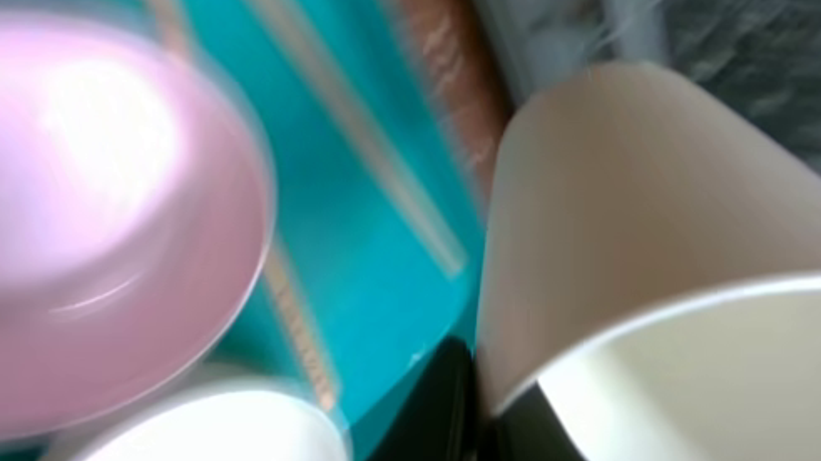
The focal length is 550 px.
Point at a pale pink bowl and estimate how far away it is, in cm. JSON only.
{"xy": [111, 194], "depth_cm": 19.0}
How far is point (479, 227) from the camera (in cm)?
30.8
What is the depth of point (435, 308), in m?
0.306
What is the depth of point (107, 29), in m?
0.182
